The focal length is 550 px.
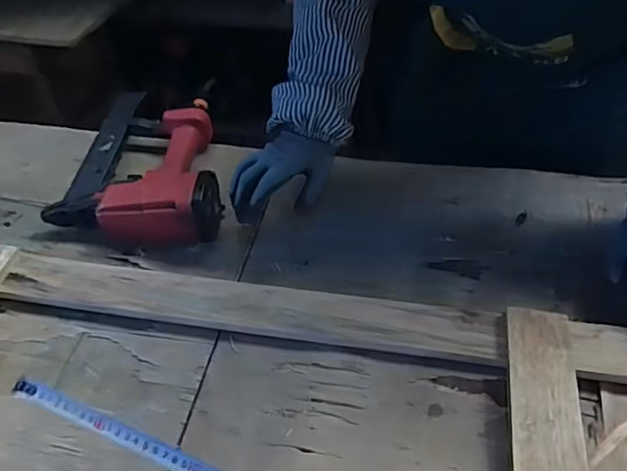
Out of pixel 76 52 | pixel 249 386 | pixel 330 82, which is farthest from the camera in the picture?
pixel 76 52

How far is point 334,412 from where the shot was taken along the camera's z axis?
0.560 meters

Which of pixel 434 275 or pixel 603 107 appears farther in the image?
pixel 603 107

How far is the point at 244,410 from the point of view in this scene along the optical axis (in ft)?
1.861

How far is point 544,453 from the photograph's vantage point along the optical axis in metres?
0.492

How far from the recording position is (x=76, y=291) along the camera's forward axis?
2.119ft

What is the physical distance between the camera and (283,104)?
0.674 meters

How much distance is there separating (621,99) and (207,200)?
1.929 ft

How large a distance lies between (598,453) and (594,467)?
0.047 feet

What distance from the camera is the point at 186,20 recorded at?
1.593 metres

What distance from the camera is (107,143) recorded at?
0.813m

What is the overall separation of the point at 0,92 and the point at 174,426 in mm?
1210

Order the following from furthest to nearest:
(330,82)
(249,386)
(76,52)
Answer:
(76,52)
(330,82)
(249,386)

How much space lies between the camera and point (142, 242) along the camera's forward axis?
0.725 meters

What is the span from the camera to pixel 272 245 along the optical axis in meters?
0.722

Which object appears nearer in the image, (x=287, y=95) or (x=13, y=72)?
(x=287, y=95)

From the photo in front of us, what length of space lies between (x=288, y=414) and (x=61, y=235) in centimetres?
41.5

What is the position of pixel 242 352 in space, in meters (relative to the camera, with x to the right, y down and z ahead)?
(-0.079, 0.130, 0.614)

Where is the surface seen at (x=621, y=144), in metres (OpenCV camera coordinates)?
(0.442, -0.130, 0.796)

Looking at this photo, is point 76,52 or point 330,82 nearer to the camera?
point 330,82

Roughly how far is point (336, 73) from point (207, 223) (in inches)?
9.59

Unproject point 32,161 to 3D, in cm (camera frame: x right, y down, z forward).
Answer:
(-43.5, -11.5, 84.8)

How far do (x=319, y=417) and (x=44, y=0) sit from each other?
1.295m
